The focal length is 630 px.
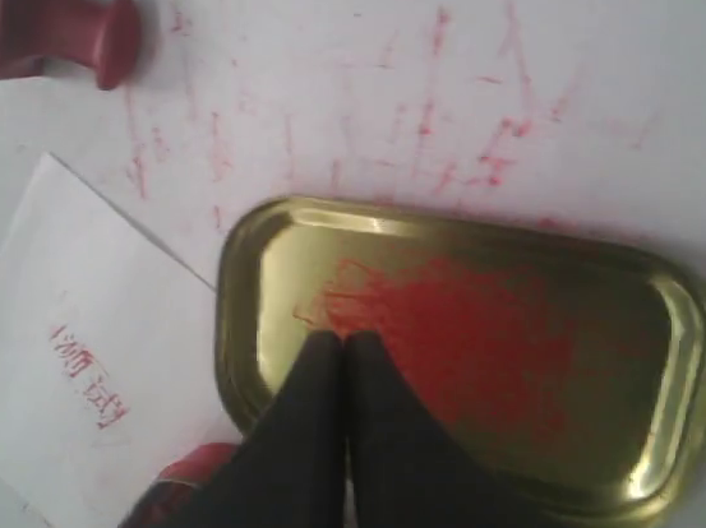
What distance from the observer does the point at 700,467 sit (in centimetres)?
16.2

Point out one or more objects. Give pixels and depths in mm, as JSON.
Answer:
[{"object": "small red imprint", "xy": [84, 380], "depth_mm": 225}]

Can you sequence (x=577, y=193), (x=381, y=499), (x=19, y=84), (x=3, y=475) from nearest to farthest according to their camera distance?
(x=381, y=499) → (x=577, y=193) → (x=19, y=84) → (x=3, y=475)

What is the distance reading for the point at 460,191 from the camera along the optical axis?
164 mm

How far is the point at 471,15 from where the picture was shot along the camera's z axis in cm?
15.2

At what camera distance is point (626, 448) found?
6.47 inches

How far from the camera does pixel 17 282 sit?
0.225 meters

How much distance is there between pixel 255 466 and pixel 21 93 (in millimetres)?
181

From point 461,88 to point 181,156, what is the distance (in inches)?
3.40

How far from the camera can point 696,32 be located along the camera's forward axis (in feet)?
0.453

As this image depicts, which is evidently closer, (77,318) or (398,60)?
(398,60)

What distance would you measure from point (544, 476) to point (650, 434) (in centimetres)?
2.9

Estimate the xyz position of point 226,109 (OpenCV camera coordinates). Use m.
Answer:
(-0.037, -0.045, 0.180)

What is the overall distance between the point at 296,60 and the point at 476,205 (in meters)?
0.063

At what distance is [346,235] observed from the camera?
17.6cm

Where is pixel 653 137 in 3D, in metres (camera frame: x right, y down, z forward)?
(0.068, -0.029, 0.146)

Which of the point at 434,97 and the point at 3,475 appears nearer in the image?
the point at 434,97

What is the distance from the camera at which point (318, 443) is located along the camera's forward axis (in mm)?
83
